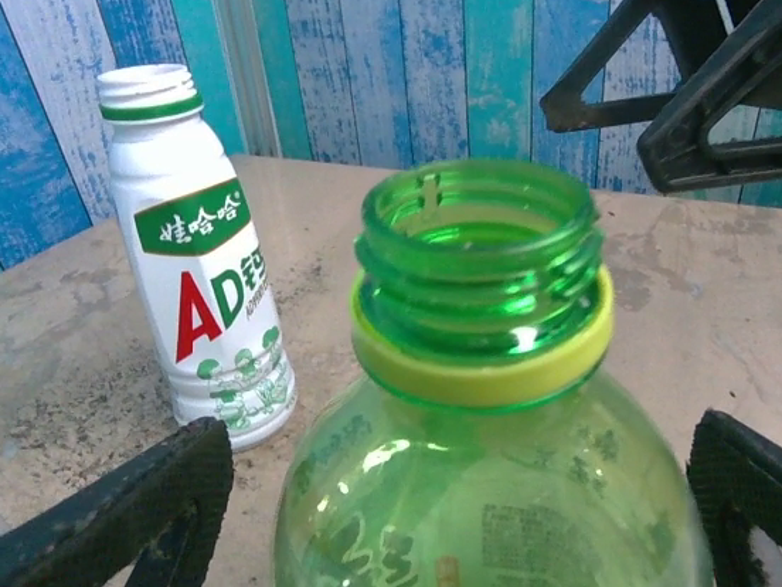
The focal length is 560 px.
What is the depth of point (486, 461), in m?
0.081
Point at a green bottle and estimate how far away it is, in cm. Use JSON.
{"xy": [486, 462], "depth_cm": 8.1}
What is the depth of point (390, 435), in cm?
8.5
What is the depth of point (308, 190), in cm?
63.4
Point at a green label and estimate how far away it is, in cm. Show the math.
Position in the image: (187, 226)
Edge pixels: (140, 243), (247, 206)
Apparent size = √((247 − 140)² + (243 − 206)²) = 113 px
Actual size ≈ 4.8 cm
Depth = focal length × actual size / apparent size = 560 × 4.8 / 113 = 23.8 cm
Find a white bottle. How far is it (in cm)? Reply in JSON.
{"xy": [196, 258], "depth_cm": 24.7}
